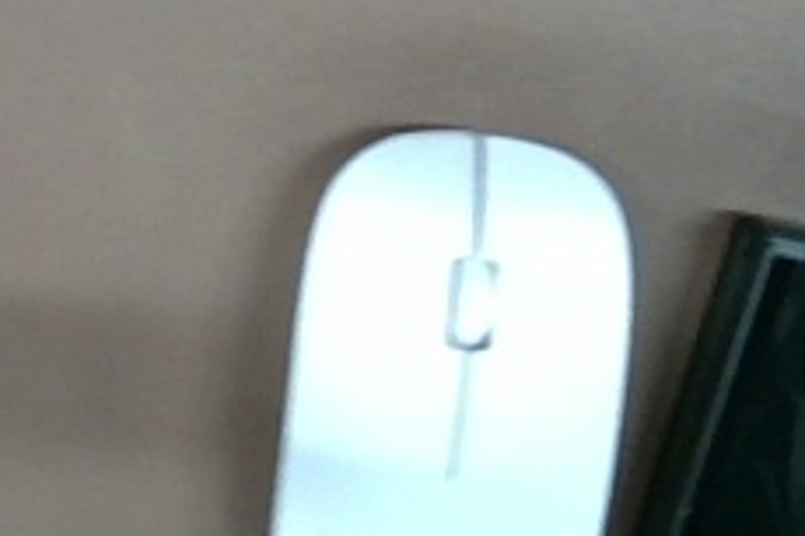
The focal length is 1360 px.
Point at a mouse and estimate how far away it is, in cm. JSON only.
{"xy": [463, 289], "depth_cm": 22.7}
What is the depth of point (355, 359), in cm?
22.8
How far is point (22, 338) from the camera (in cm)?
24.9
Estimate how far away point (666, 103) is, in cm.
24.3
